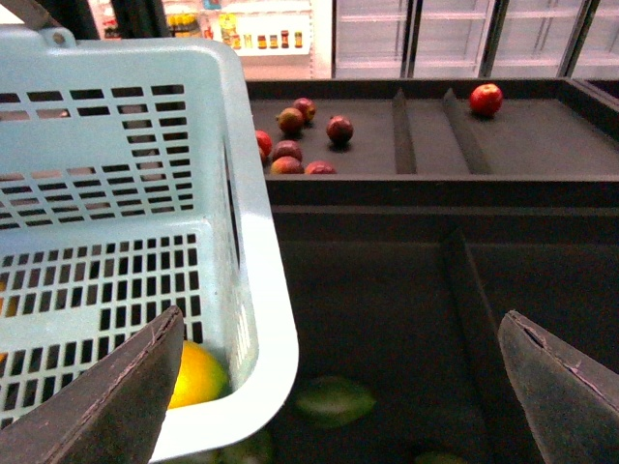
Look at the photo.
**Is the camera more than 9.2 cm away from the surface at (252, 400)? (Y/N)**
Y

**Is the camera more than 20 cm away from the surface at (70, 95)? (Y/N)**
Y

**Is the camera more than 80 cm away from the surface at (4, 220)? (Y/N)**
N

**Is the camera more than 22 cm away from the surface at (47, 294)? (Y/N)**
Y

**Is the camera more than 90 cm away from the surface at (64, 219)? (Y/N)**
N

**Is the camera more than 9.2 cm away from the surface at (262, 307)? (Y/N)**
Y

